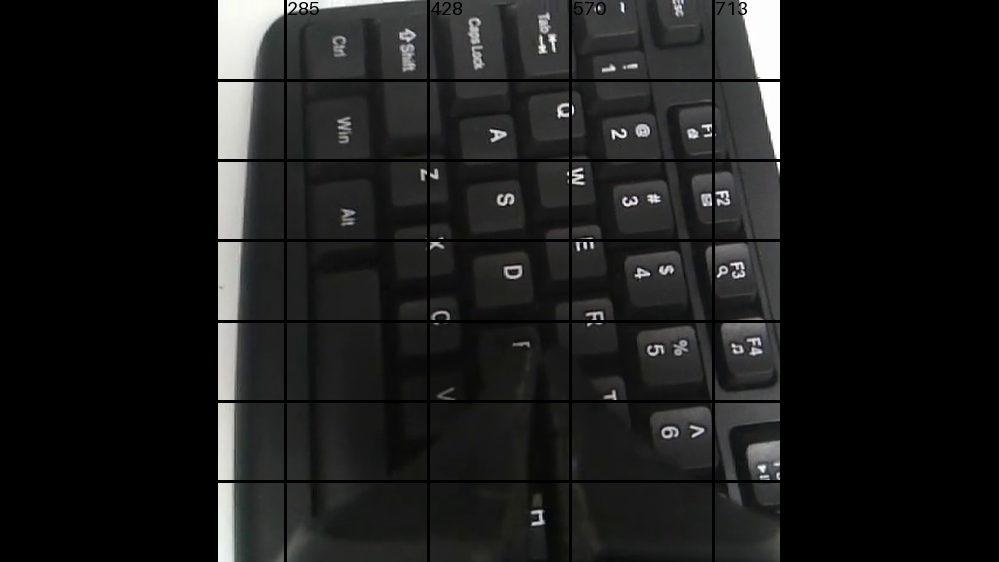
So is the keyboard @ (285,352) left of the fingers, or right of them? Left.
